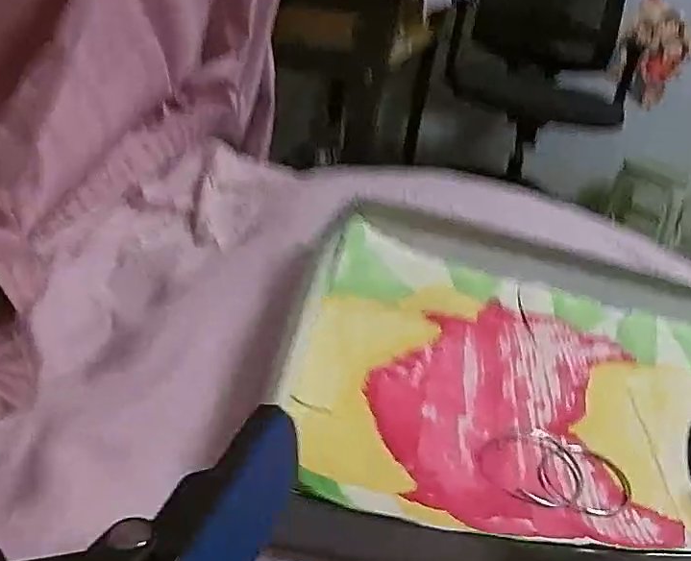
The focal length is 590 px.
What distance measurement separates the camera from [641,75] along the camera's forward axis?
1.824 m

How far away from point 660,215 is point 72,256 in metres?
1.788

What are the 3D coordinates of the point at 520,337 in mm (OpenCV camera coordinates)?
(103, 35, 340)

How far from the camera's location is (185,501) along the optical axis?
8.2 centimetres

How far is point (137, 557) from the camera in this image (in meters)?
0.072

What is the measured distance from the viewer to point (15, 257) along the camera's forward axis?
0.478 meters

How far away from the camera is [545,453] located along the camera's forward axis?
260mm

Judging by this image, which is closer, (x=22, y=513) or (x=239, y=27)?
(x=22, y=513)

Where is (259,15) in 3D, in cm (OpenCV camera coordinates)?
(-15.4, -41.0, 86.8)

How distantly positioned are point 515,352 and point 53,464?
0.813ft

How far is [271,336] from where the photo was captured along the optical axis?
311mm

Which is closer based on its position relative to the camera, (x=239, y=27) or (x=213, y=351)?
(x=213, y=351)

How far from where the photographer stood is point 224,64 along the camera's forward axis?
859 mm

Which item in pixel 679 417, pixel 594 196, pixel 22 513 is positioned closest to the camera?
pixel 22 513

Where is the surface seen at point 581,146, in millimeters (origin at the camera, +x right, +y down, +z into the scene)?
(848, -492, 1994)

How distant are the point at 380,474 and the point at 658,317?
271 mm

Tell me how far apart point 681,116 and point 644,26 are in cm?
37.0

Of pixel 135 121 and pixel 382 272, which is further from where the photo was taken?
pixel 135 121

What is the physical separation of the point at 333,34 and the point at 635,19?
1390mm

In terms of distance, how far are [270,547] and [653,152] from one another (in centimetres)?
215.7

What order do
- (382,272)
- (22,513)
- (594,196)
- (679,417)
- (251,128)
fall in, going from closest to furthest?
(22,513) → (679,417) → (382,272) → (251,128) → (594,196)

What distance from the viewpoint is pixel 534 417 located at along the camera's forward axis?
0.927ft

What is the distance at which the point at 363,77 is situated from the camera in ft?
3.145
